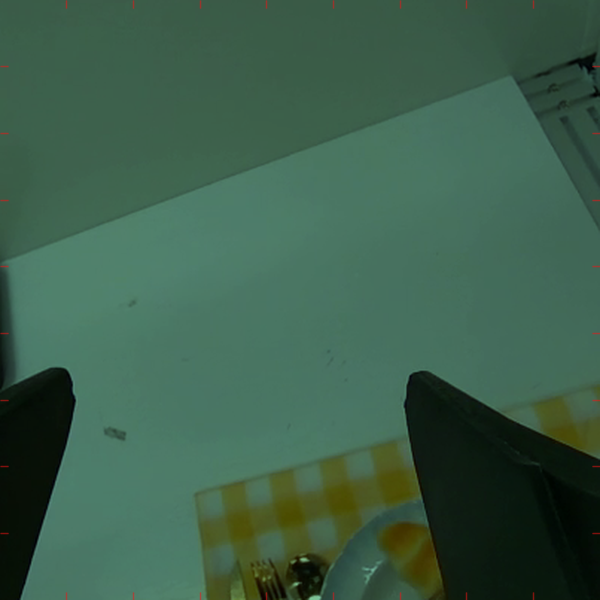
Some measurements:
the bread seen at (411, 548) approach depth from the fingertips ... 7 cm
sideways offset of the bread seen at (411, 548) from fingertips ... right 13 cm
